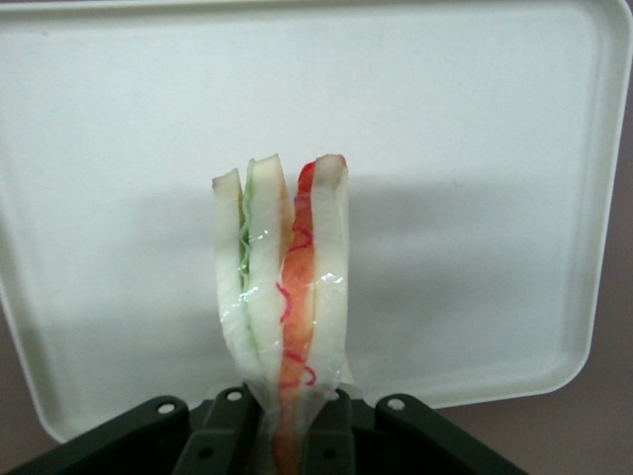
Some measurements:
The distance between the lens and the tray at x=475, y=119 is 233 mm.
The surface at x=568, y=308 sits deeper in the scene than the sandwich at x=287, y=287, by 155 mm.
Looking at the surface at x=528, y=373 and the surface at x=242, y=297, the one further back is the surface at x=528, y=373.
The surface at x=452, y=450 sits 92 mm from the camera.
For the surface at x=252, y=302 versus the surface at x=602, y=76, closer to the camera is the surface at x=252, y=302.
